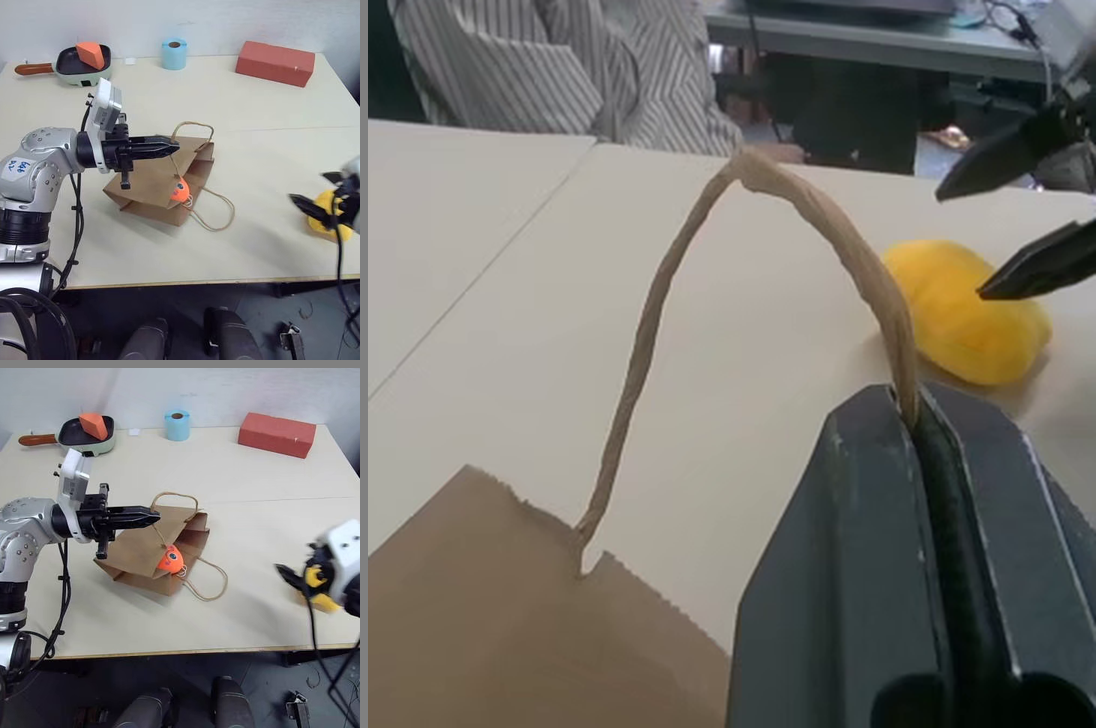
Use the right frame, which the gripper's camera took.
Q: camera to the yellow toy @ (965, 312) distance pls
(A) 41.3 centimetres
(B) 80.4 centimetres
A: (A)
Q: distance camera the spot at (502, 41)
(A) 97.3 centimetres
(B) 54.7 centimetres
A: (A)
Q: Which is further off, the spot at (620, 93) or the spot at (1075, 407)?
(A) the spot at (620, 93)
(B) the spot at (1075, 407)
A: (A)
Q: At what distance from the camera does the spot at (671, 113) appear?
(A) 75.5 centimetres
(B) 109.1 centimetres
A: (B)
Q: the spot at (384, 411) or the spot at (831, 221) nearer to camera
(A) the spot at (384, 411)
(B) the spot at (831, 221)
A: (B)
Q: Need depth of the spot at (380, 394) from the camera.
(A) 46.4 centimetres
(B) 147.7 centimetres
(C) 263.5 centimetres
(D) 82.8 centimetres
A: (A)
